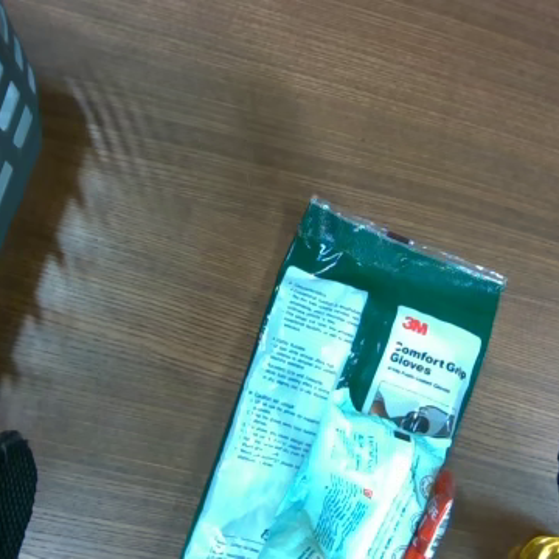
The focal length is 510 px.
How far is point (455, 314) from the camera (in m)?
0.314
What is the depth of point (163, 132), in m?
0.316
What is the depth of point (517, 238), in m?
0.338
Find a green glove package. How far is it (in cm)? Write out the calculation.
Position in the image: (378, 323)
Edges: (246, 377), (448, 445)
Size in the image = √((448 − 246)² + (445 − 377)²) = 213 px
Physical size ≈ 12.4 cm
Depth = focal length × physical size / size in the image = 510 × 12.4 / 213 = 29.7 cm
